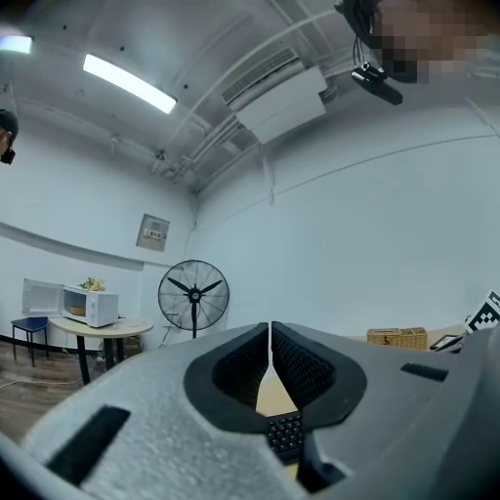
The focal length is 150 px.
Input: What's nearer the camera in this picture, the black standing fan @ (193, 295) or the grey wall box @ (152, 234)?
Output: the black standing fan
